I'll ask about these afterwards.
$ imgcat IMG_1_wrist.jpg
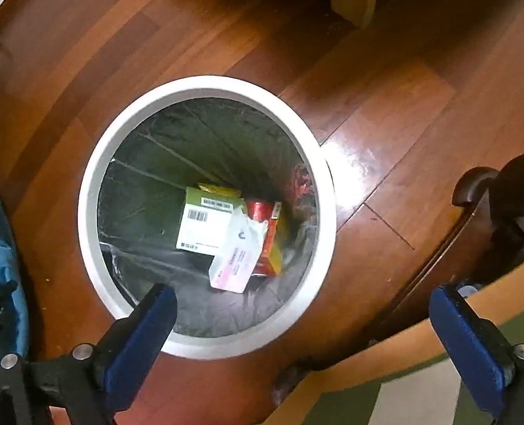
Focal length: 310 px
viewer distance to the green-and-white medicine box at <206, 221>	15 inches
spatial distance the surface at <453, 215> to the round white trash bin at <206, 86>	18 inches
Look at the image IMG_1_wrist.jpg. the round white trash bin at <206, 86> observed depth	10 inches
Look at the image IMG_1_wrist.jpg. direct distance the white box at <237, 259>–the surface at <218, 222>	2 inches
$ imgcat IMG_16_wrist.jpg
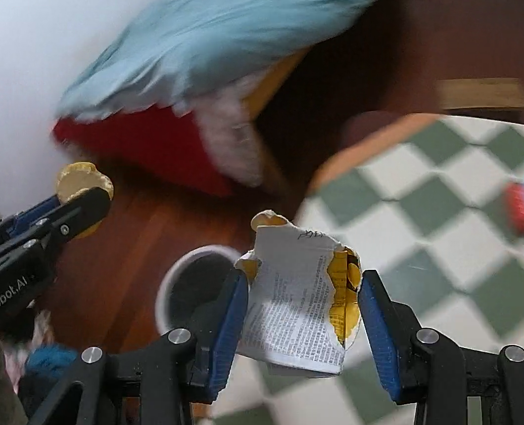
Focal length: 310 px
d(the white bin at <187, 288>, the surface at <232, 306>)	26 inches
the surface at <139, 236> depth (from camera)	50 inches
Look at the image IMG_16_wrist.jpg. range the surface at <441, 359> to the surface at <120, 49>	78 inches
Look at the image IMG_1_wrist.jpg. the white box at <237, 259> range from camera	15 inches
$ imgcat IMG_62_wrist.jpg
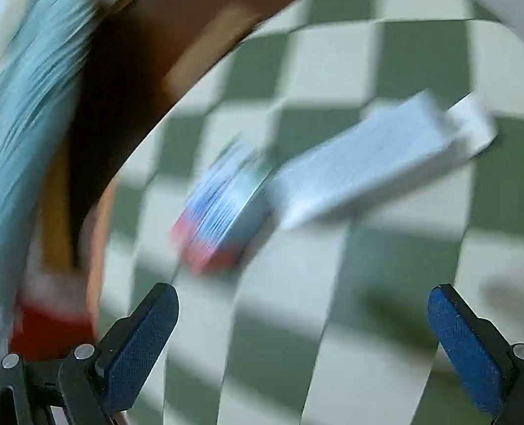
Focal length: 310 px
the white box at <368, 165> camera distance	6 inches
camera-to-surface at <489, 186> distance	6 inches
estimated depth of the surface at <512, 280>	5 inches
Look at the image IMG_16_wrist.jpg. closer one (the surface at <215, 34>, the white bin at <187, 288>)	The surface at <215, 34>
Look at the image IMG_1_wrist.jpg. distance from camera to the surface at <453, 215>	18 inches
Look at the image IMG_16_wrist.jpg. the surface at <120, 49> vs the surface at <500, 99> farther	The surface at <120, 49>
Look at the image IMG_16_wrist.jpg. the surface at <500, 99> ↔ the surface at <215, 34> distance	30 inches
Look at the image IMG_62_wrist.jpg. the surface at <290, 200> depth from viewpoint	7 inches
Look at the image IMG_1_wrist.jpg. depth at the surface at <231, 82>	10 inches
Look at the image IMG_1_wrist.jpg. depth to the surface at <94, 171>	11 inches
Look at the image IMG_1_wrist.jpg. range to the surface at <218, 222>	15 inches
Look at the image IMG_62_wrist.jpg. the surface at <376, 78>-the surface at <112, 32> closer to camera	The surface at <376, 78>
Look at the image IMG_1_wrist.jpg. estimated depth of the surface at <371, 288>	19 inches
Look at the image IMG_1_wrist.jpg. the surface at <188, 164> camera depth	15 inches
